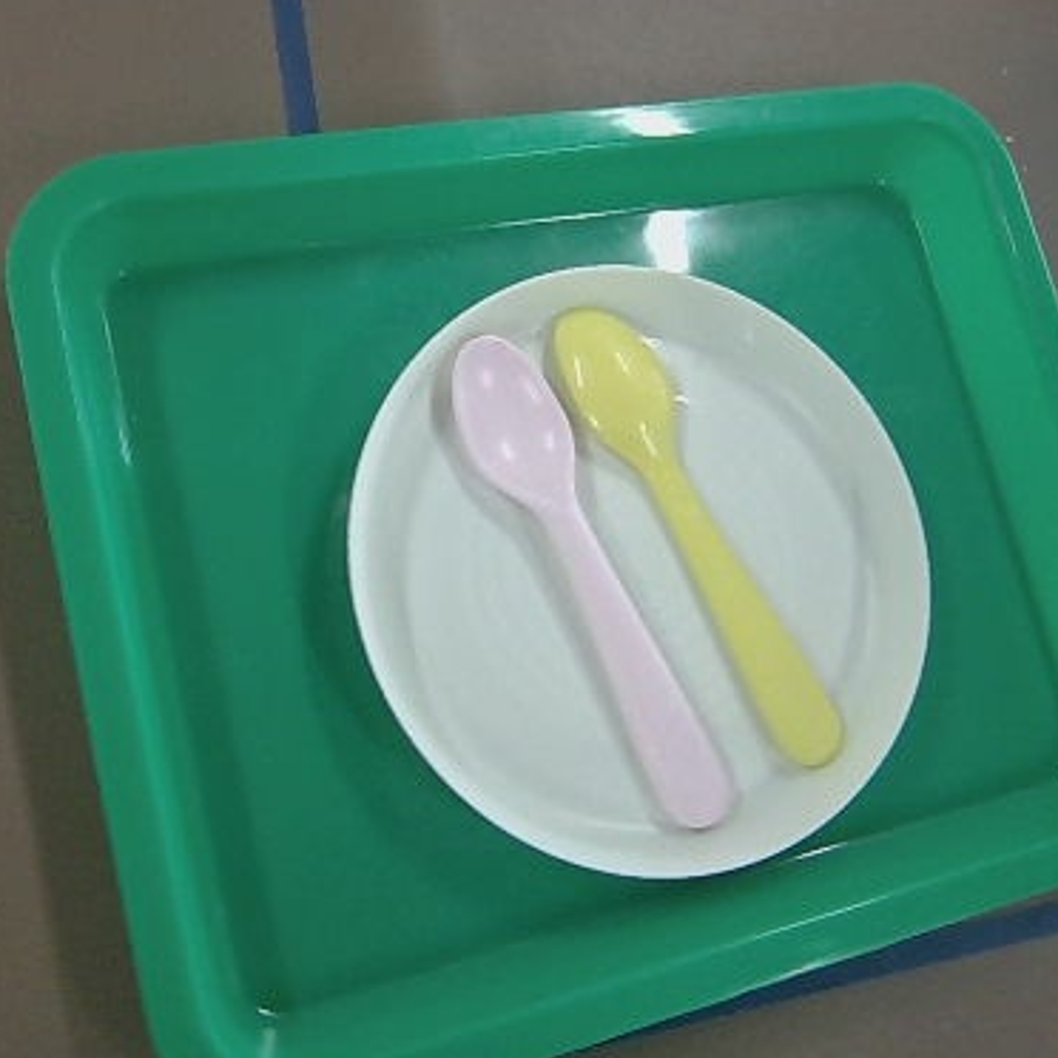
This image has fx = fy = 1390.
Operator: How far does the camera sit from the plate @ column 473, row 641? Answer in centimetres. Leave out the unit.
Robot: 38.6
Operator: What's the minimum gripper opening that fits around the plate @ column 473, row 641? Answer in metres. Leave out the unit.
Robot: 0.171
